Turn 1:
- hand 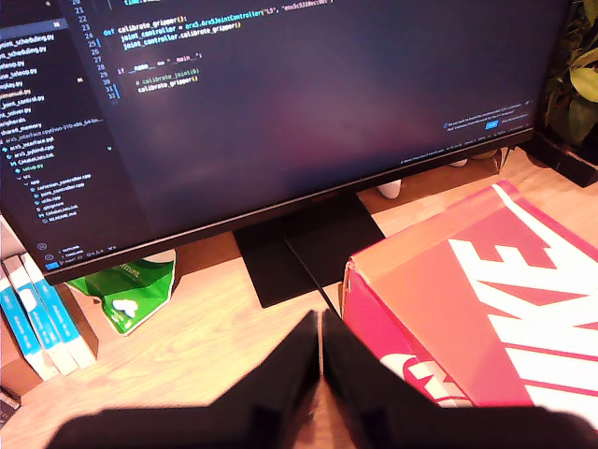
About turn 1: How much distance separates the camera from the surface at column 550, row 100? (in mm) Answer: In camera coordinates, the surface at column 550, row 100 has a depth of 572 millimeters.
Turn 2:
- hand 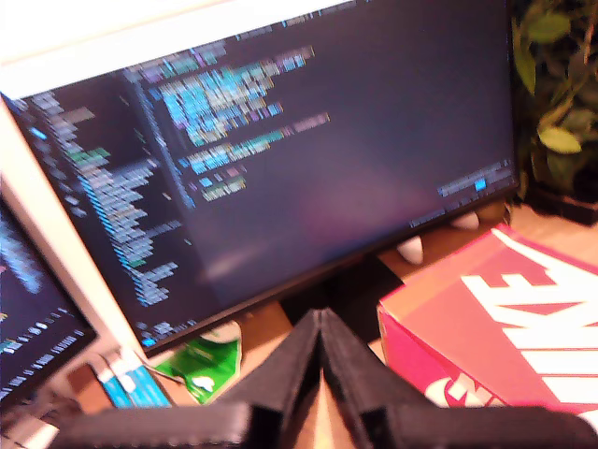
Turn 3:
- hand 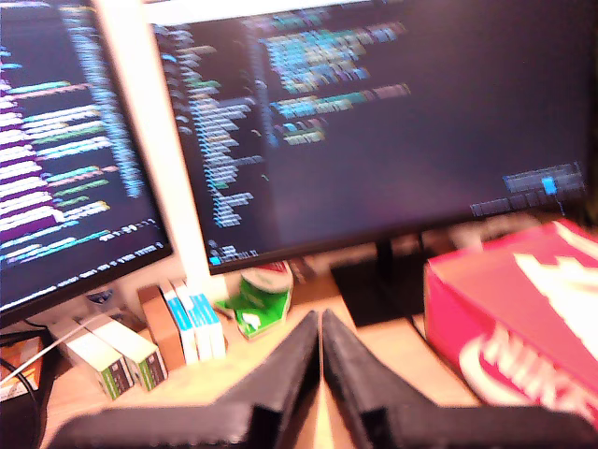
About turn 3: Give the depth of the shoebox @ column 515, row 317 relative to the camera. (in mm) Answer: From where the picture was taken, the shoebox @ column 515, row 317 is about 406 millimeters away.
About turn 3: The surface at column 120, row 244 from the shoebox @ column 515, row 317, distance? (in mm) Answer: The vector from the surface at column 120, row 244 to the shoebox @ column 515, row 317 has a length of 463 millimeters.
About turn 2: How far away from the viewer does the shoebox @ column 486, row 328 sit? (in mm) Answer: The depth at the shoebox @ column 486, row 328 is 426 millimeters.
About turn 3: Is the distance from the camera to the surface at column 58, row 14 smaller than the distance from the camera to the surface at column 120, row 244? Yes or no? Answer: Yes.
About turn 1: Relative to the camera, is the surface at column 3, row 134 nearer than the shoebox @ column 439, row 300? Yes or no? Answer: Yes.
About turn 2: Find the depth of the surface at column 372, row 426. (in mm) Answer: The distance from the camera to the surface at column 372, row 426 is 66 millimeters.
